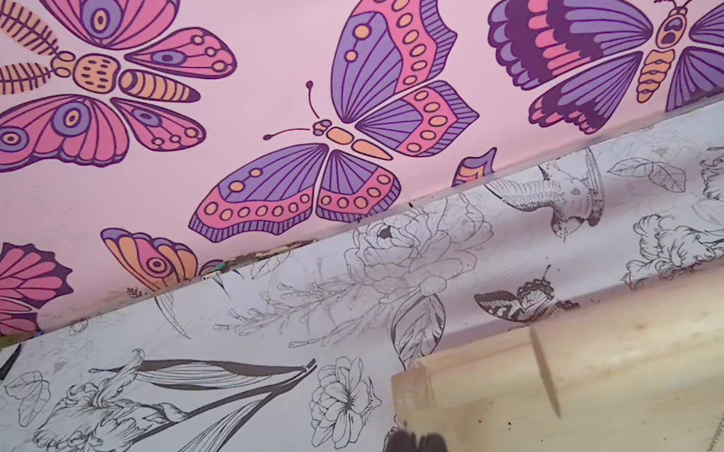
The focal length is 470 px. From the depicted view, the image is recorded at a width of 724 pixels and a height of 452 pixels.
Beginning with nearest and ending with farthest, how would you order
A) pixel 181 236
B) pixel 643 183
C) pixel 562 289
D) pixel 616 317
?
pixel 616 317, pixel 562 289, pixel 643 183, pixel 181 236

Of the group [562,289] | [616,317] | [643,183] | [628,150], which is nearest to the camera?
[616,317]

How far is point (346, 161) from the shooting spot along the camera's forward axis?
1.575 ft

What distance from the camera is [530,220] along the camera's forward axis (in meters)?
0.420

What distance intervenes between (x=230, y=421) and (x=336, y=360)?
0.293ft

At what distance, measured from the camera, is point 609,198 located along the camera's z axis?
0.404 metres

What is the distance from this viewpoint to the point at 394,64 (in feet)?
1.377

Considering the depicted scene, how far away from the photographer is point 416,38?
40.6 centimetres

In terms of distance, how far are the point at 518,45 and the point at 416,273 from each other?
0.715 ft

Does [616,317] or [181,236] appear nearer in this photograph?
[616,317]

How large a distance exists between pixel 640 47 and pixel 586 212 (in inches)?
6.73

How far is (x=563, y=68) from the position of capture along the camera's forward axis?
43.4cm

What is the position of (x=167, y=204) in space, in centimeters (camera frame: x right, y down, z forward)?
(-18.6, -2.2, 49.3)

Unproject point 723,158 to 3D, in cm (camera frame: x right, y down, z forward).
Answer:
(32.7, -5.7, 39.0)

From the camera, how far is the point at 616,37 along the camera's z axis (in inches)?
16.43

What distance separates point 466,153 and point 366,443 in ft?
0.905

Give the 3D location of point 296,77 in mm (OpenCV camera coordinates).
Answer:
(-55, -124, 422)

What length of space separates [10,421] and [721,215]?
0.631 meters

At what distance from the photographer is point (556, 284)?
37.0 centimetres

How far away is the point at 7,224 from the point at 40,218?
0.095ft

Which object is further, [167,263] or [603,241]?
[167,263]

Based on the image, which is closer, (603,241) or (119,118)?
(603,241)

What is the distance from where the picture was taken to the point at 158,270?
0.542 meters
